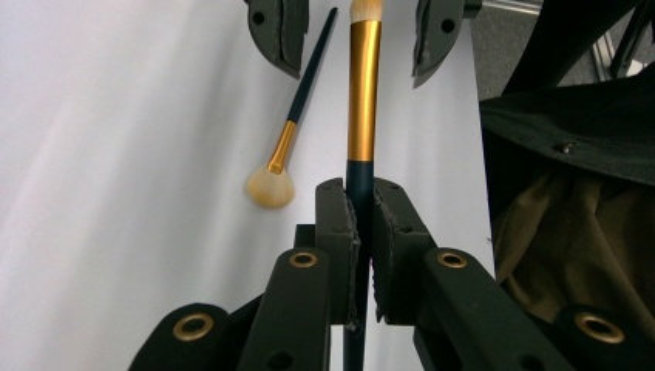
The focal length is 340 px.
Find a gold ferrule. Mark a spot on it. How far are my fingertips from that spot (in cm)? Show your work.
Where the fingertips would meet: pixel (356, 207), depth ~ 11.4 cm
Gold ferrule: pixel (366, 28), depth ~ 8.9 cm
Forward = object depth - fingertip depth = 8.9 - 11.4 = -2.5 cm
Right of the fingertips ~ 0.1 cm
Down from the fingertips ~ -4.9 cm
Distance = sqrt(forward**2 + right**2 + down**2) = sqrt((-2.5)**2 + 0.1**2 + (-4.9)**2) = 5.5 cm
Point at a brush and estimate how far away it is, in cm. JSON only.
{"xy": [269, 186], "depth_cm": 19.1}
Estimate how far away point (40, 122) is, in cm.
20.0
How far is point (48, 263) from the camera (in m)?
0.172
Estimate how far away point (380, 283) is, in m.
0.085
